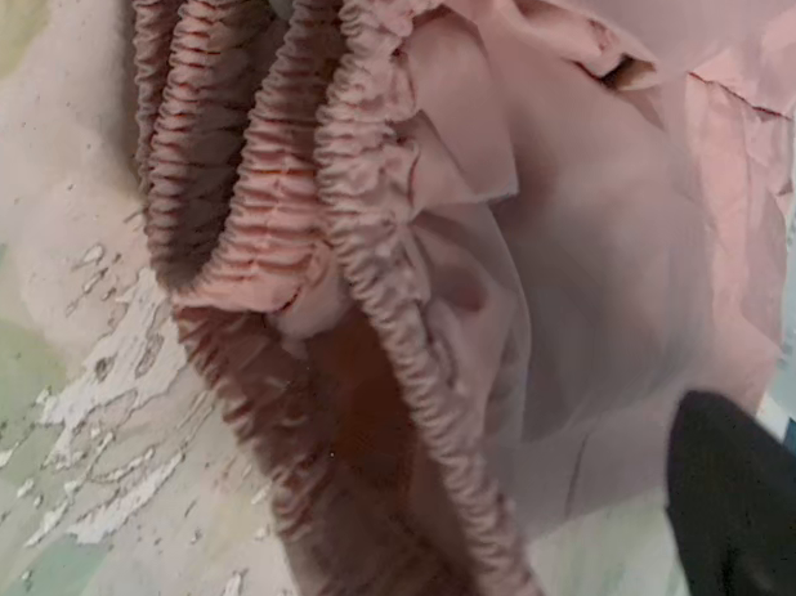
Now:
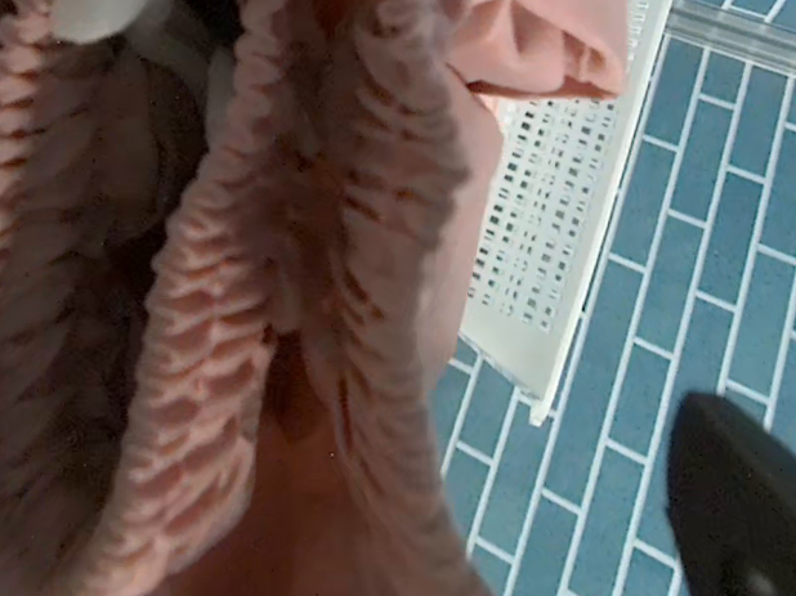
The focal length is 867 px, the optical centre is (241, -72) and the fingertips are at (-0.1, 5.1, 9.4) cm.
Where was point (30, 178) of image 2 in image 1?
[207, 77]
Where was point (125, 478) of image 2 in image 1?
[231, 226]
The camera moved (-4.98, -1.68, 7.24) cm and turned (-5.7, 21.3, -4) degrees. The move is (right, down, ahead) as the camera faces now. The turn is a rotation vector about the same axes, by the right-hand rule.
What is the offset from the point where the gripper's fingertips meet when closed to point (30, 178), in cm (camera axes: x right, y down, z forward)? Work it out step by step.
In image 1: (207, 77)
Lens distortion: small
With the camera's turn undone = (207, 77) rotated by (5.7, -21.3, 4) degrees = (-143, -17)
Shift in y = -17 − 178 = -195 px
Pixels from centre = -17 − (-72) = 55 px
Depth = (focal length × move down − pixels from centre × move ahead) / shift = (867 × (-1.68) − 55 × 7.24) / (-195) = (-1456.56 − 398.2) / (-195) = -1854.76 / (-195) = 9.5 cm
Right of the camera ≈ -2.3 cm
Down from the camera ≈ 2.5 cm
From the fingertips = (right, down, depth) − fingertips = (-2.3, 2.5, 9.5) − (-0.1, 5.1, 9.4) = (-2.2, -2.6, 0.1) cm
Between the fingers? no
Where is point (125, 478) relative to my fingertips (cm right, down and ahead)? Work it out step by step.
In image 1: (231, 226)
Lens distortion: small
With the camera's turn undone = (231, 226) rotated by (5.7, -21.3, 4) degrees = (-123, 138)
Shift in y = 138 − 478 = -340 px
Pixels from centre = 138 − (-72) = 210 px
Depth = (focal length × move down − pixels from centre × move ahead) / shift = (867 × (-1.68) − 210 × 7.24) / (-340) = (-1456.56 − 1520.4) / (-340) = -2976.96 / (-340) = 8.8 cm
Right of the camera ≈ -1.2 cm
Down from the camera ≈ 5.2 cm
From the fingertips = (right, down, depth) − fingertips = (-1.2, 5.2, 8.8) − (-0.1, 5.1, 9.4) = (-1.1, 0.1, -0.6) cm
Between the fingers? yes
